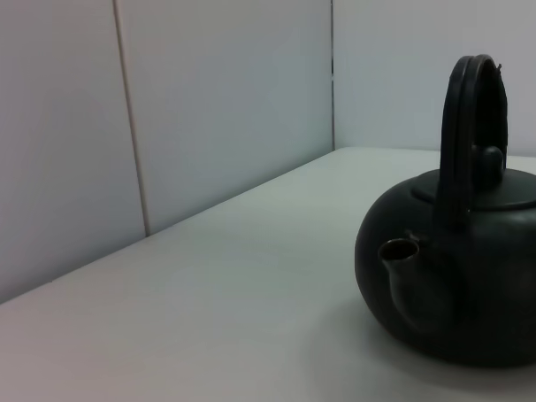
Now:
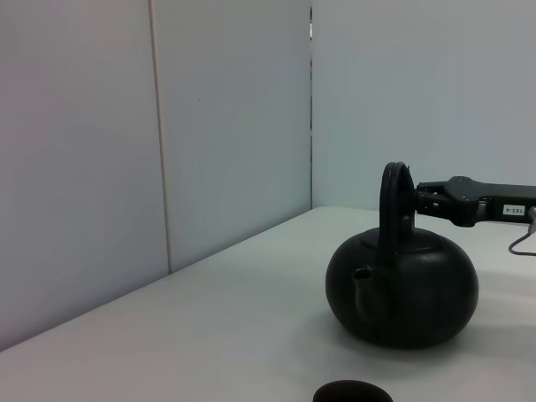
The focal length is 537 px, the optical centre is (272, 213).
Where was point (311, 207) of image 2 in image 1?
[333, 148]
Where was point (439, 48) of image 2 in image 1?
out of view
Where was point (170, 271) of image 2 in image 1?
[147, 232]
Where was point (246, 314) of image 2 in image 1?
[237, 300]
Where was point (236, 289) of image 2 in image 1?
[228, 259]
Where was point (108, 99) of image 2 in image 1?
out of view
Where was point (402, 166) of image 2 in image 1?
[487, 63]
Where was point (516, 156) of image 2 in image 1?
out of view
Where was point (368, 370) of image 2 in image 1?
out of view
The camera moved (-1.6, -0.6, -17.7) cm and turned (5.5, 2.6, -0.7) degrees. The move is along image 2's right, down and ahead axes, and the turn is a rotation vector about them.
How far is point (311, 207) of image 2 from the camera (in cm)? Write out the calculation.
Match in image 1: (333, 148)
Lens distortion: small
Corrected for the turn = (333, 148) rotated by (-5.5, -2.6, 0.7) degrees = (309, 201)
Disparity in y = 201 − 207 = -6 px, too small to triangulate
Estimated depth ≈ 100.5 cm
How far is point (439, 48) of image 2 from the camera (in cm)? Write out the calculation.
Match in image 1: out of view, so can't triangulate
Estimated depth ≈ 82.5 cm
